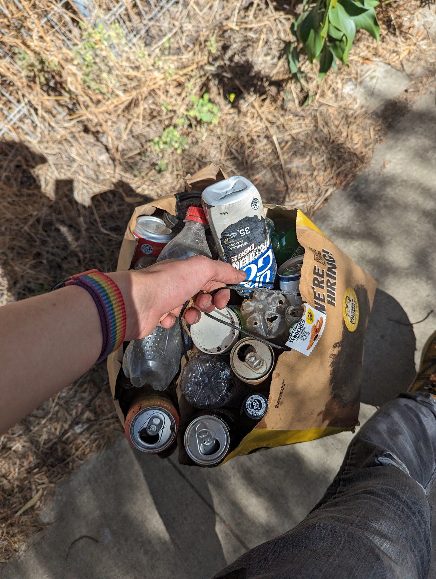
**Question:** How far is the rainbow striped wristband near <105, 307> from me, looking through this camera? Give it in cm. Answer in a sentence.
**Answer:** Measured from the camera, the rainbow striped wristband near <105, 307> is 35.0 cm away.

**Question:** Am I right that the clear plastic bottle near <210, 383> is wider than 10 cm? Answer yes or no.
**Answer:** No.

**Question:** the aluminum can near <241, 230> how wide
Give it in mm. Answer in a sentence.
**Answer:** The physical width of the aluminum can near <241, 230> comes out to 62 mm.

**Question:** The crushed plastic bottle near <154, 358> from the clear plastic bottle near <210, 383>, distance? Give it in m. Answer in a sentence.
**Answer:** Measured point to point, the crushed plastic bottle near <154, 358> and the clear plastic bottle near <210, 383> are 0.078 m apart.

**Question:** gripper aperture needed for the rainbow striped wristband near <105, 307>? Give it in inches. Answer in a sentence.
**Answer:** Edge to edge, the rainbow striped wristband near <105, 307> spans 0.9 in.

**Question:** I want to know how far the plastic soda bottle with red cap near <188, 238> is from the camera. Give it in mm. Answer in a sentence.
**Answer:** The plastic soda bottle with red cap near <188, 238> lies at roughly 521 mm from the camera.

